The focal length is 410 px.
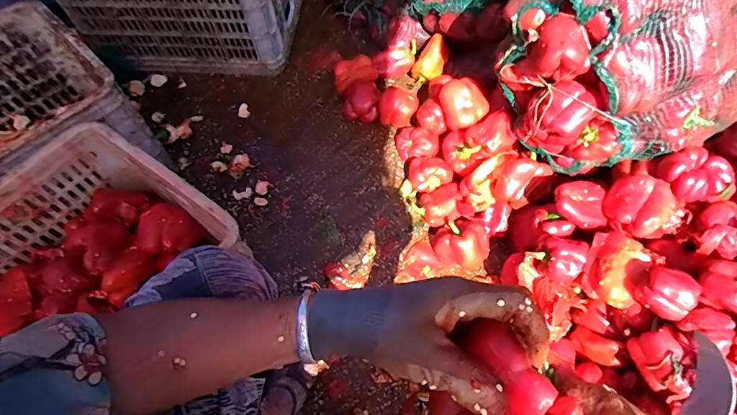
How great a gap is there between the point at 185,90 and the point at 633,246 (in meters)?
1.06

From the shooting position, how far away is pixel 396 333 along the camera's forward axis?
268mm

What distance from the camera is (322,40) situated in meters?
1.15

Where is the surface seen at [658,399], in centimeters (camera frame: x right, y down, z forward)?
(41.6, 27.5, 58.1)

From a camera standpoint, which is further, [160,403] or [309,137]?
[309,137]

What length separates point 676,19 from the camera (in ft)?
1.74

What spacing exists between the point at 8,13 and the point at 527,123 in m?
0.99

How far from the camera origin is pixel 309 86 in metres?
1.08

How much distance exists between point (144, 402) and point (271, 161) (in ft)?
2.32

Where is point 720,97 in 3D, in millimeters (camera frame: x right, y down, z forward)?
(519, -162, 599)

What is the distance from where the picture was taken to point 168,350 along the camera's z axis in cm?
28.0

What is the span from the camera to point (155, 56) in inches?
42.37

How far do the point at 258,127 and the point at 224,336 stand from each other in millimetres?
800

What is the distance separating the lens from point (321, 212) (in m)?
0.89

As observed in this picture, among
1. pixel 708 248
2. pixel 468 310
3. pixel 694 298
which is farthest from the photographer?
pixel 708 248

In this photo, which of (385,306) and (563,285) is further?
(563,285)

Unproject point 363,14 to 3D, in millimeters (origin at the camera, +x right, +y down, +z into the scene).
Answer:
(-15, -534, 1125)

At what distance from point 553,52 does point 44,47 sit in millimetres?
1004

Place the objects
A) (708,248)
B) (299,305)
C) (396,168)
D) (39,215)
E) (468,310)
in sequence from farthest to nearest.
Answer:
(396,168)
(39,215)
(708,248)
(299,305)
(468,310)

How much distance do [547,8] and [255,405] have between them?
65.2 cm

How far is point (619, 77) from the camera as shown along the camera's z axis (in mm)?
578

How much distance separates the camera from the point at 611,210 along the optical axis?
659mm

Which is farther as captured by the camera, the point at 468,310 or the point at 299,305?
the point at 299,305
